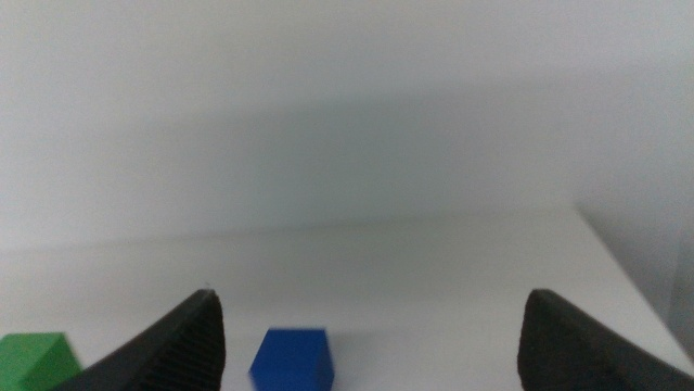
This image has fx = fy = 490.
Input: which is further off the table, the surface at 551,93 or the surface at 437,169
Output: The surface at 551,93 is higher.
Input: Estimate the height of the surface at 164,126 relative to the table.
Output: It's 15.8cm up.
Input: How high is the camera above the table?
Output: It's 30.5cm up.
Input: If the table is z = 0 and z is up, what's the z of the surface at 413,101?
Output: It's 15.4cm up.
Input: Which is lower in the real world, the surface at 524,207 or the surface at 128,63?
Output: It's the surface at 524,207.
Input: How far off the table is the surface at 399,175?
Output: Its height is 5.9cm.
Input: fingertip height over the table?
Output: The tips are 22.7cm up.
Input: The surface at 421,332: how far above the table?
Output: It's 0.0cm up.
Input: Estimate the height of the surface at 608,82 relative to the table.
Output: It's 15.1cm up.
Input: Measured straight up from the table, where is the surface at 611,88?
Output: It's 14.4cm up.
